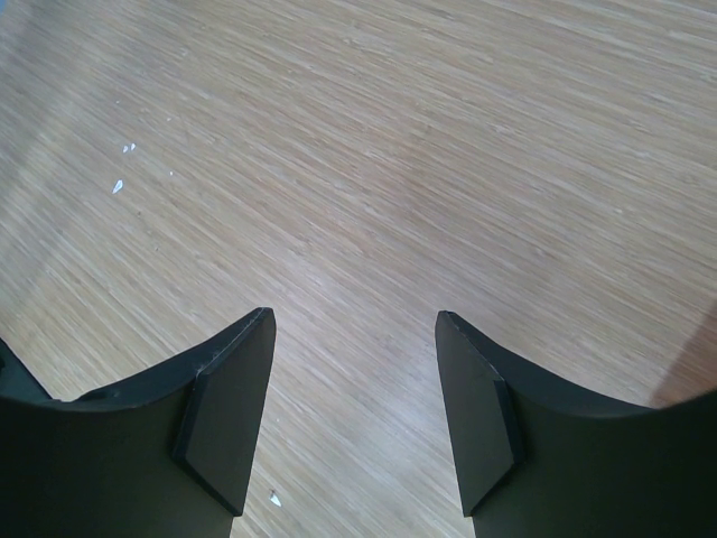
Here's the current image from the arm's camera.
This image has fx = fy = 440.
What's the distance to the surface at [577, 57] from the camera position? 31.8 centimeters.
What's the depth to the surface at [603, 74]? 31.1 centimeters.
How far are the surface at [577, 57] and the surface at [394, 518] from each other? 36.3 centimeters.
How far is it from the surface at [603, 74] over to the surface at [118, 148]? 46.3 centimeters.
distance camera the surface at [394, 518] 31.9 centimeters.
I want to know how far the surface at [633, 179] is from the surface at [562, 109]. 7.1 centimeters.
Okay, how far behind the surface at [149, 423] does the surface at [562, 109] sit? 25.3 centimeters.
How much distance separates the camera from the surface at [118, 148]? 46.9 centimeters.
